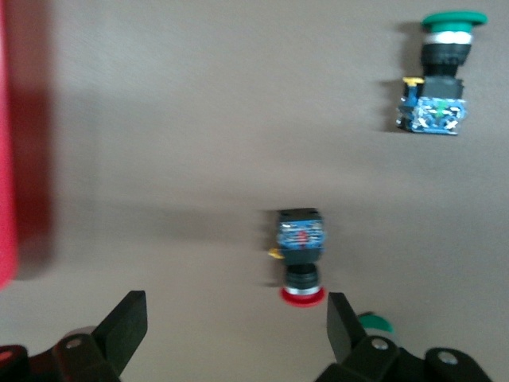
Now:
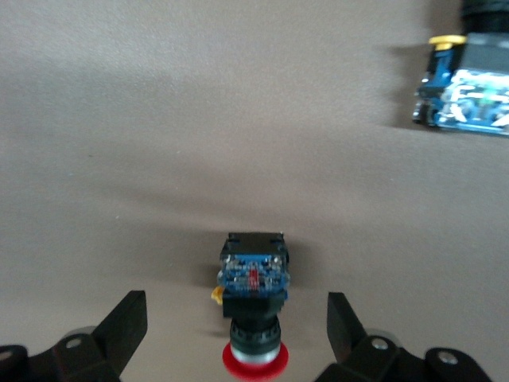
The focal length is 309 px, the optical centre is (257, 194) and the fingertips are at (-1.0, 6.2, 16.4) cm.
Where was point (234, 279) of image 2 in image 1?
[288, 238]
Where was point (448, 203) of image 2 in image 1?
[424, 179]
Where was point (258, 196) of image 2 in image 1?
[297, 183]
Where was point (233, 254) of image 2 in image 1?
[286, 221]
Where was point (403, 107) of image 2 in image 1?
[389, 119]
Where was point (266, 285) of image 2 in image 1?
[310, 240]
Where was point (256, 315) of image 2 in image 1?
[304, 262]
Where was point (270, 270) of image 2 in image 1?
[312, 230]
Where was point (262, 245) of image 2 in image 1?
[304, 215]
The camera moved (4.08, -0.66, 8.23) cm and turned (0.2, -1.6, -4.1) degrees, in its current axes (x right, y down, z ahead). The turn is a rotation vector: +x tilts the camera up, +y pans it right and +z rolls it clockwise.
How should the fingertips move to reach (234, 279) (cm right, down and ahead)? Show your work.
In image 1: (288, 238)
Lens distortion: small
Without the rotation = (288, 238) rotated by (-0.2, 1.6, 4.1) degrees = (293, 242)
Shift in x = 293 - 234 = 59 px
Pixels from centre = 293 - 257 = 36 px
Depth = (focal length · move right - pixels from centre · move ahead) / shift = (309 · 4.08 - 36 · 8.23) / 59 = (1260.72 - 296.28) / 59 = 964.44 / 59 = 16.3 cm
Right of the camera = (x - centre x) · depth / focal length = (234 - 257) · 16.3 / 309 = -1.2 cm
Down from the camera = (y - centre y) · depth / focal length = (279 - 194) · 16.3 / 309 = 4.5 cm
From the fingertips = (right, down, depth) - fingertips = (-1.2, 4.5, 16.3) - (-1.0, 6.2, 16.4) = (-0.2, -1.7, -0.1) cm
Is that point where the fingertips would close? maybe
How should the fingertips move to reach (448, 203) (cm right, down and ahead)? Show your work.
In image 1: (424, 179)
Lens distortion: small
Without the rotation = (424, 179) rotated by (-0.2, 1.6, 4.1) degrees = (436, 192)
Shift in x = 436 - 448 = -12 px
Pixels from centre = 436 - 257 = 179 px
Depth = (focal length · move right - pixels from centre · move ahead) / shift = (309 · 4.08 - 179 · 8.23) / (-12) = (1260.72 - 1473.17) / (-12) = -212.45 / (-12) = 17.7 cm
Right of the camera ≈ 11.1 cm
Down from the camera ≈ 0.5 cm
From the fingertips = (right, down, depth) - fingertips = (11.1, 0.5, 17.7) - (-1.0, 6.2, 16.4) = (12.1, -5.7, 1.3) cm
Is that point where the fingertips would close? no
